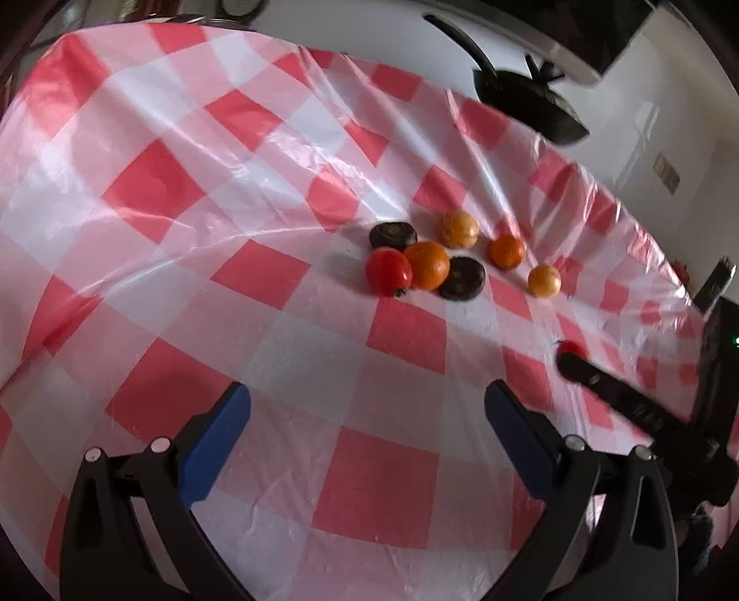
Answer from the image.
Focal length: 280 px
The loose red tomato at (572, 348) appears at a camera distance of 7.0 inches.
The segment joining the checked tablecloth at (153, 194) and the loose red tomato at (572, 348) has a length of 12.5 inches.
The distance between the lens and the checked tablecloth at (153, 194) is 5.2 inches.
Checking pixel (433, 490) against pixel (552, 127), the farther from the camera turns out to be pixel (552, 127).
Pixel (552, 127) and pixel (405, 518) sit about 26.1 inches from each other.
